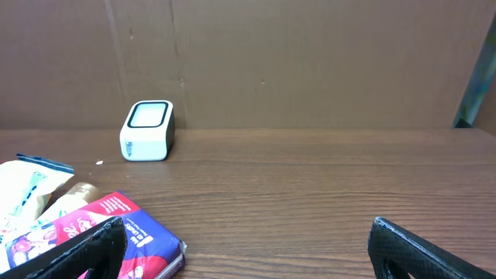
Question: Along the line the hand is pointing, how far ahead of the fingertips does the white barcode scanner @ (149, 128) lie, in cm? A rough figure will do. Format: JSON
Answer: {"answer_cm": 39}

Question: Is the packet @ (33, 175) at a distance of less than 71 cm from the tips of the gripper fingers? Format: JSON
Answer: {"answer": true}

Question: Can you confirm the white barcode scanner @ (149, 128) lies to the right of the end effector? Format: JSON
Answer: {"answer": false}

